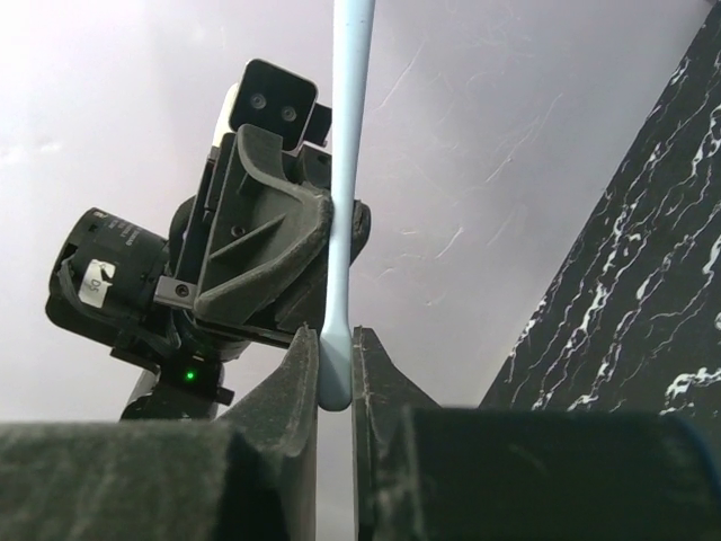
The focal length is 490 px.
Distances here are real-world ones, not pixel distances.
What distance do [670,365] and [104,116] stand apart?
0.69 metres

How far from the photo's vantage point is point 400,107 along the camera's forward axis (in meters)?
0.66

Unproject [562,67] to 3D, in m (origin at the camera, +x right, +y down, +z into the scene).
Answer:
(0.283, -0.285, 0.692)

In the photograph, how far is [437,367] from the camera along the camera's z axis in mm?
757

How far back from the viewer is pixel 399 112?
65.7 cm

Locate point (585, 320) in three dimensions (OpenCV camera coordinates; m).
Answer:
(0.279, 0.062, 0.614)

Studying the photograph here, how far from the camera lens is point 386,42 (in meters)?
0.63

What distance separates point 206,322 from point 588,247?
1.957ft

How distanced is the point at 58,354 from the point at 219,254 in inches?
22.23

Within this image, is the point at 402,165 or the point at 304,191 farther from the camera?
the point at 402,165

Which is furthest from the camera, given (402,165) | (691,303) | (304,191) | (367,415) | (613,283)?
(402,165)

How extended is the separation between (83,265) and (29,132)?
1.419 ft

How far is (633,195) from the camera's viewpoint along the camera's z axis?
0.64 meters

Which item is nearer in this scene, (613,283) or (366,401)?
(366,401)

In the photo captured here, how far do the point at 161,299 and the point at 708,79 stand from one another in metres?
0.71

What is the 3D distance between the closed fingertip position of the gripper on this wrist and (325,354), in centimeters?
1.8

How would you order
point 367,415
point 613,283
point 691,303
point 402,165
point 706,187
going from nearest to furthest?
point 367,415, point 691,303, point 706,187, point 613,283, point 402,165

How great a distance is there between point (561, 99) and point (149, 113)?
1.834 feet

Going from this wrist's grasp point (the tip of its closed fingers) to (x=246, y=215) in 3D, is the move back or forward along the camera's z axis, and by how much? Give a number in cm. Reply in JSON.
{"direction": "forward", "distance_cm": 6.9}

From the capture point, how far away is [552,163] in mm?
722

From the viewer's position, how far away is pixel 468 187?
2.303 ft

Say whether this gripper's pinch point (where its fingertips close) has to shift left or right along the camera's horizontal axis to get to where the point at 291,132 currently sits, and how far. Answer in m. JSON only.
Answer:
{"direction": "left", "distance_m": 0.027}

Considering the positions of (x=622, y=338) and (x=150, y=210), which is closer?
(x=622, y=338)

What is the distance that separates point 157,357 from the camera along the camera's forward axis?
0.28 m

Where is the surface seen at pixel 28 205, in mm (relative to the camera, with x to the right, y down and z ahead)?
(-409, -80, 585)

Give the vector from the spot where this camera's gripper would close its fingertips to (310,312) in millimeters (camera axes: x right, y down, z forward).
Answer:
(-7, -3, 38)

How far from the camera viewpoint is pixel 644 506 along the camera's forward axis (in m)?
0.03
